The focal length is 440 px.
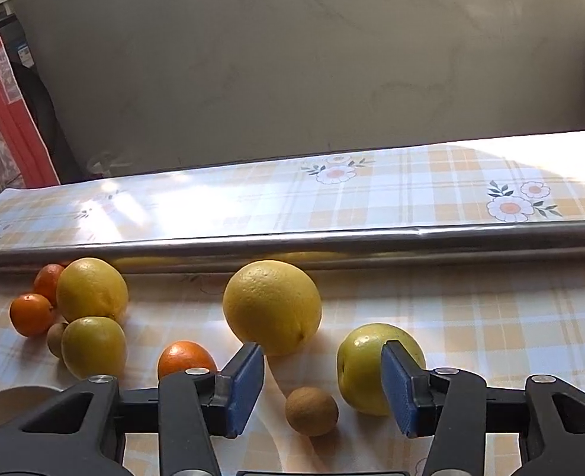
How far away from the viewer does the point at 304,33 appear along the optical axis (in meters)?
1.29

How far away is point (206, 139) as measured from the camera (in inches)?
62.57

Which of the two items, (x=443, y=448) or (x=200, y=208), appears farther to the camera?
(x=200, y=208)

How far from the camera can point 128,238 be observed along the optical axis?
1.387ft

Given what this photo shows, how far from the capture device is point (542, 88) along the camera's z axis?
1.21 m

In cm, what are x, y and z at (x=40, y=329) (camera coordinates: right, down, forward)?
(-21.2, 7.4, 32.3)

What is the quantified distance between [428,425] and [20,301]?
0.35 m

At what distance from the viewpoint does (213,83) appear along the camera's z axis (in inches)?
57.20

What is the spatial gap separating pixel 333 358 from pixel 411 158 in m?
0.25

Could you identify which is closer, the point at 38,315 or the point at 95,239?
the point at 38,315

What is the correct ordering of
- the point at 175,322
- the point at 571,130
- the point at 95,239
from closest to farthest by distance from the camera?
the point at 175,322
the point at 95,239
the point at 571,130

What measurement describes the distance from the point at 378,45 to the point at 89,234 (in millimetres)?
1119

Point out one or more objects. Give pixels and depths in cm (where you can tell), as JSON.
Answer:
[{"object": "large yellow citrus", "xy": [272, 308], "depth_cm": 24.0}, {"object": "long steel pole", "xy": [343, 243], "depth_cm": 30.2}, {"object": "green-yellow fruit", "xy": [364, 367], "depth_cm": 20.1}, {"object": "tangerine", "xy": [186, 360]}, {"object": "small brown fruit", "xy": [312, 410], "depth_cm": 20.8}]

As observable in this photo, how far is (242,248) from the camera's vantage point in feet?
1.06

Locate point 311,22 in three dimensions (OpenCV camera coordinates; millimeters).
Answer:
(50, -669, 1264)

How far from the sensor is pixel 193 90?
148.0 cm

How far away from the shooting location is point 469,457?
0.06m

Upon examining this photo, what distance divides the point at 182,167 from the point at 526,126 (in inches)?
49.92
